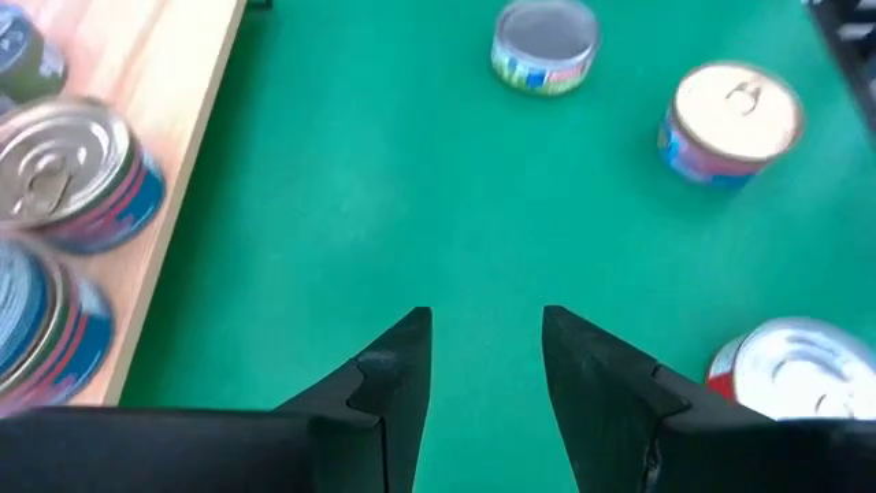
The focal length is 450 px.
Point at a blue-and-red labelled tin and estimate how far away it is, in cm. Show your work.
Pixel: (80, 173)
Endpoints: (82, 99), (82, 254)
Size in the image = 254 - 99 = 155 px
True size ≈ 8.6 cm
Depth = focal length × true size / size in the image = 450 × 8.6 / 155 = 25.0 cm
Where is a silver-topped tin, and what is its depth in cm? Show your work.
Pixel: (545, 40)
Endpoints: (493, 47), (597, 47)
Size in the image = 597 - 493 = 104 px
True size ≈ 8.1 cm
Depth = focal length × true size / size in the image = 450 × 8.1 / 104 = 35.0 cm
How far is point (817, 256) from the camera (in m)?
0.306
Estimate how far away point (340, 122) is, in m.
0.352
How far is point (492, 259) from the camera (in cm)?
30.3
